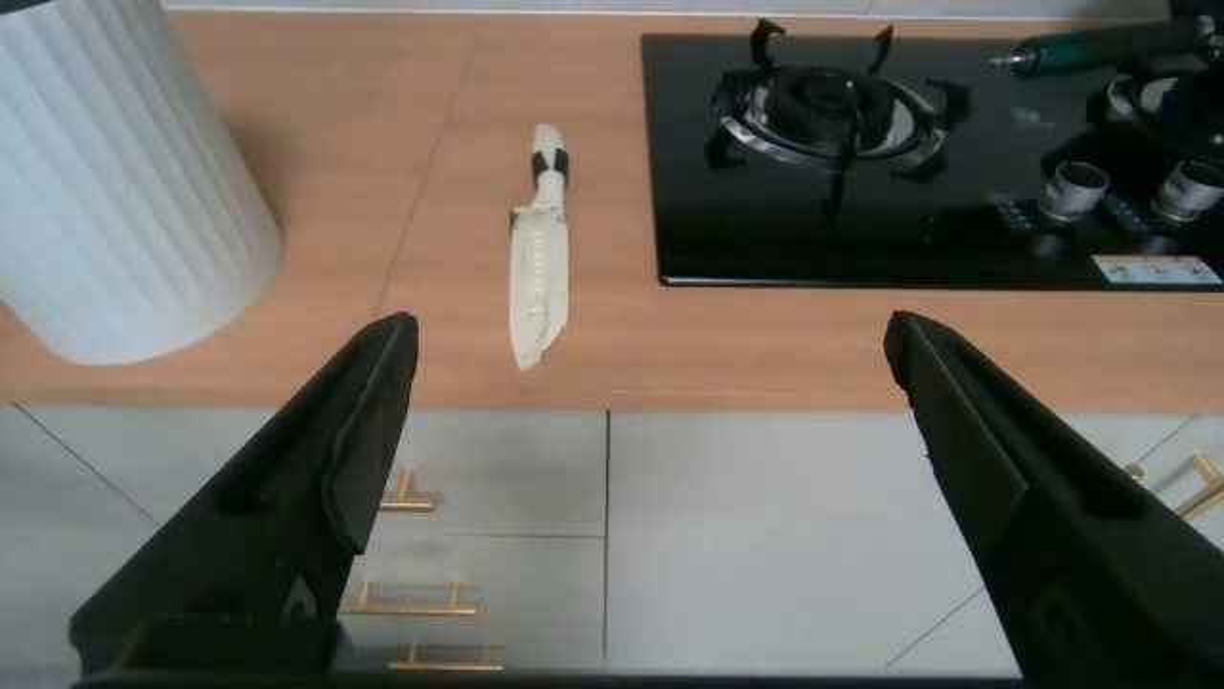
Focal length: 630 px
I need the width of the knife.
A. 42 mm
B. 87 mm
A.
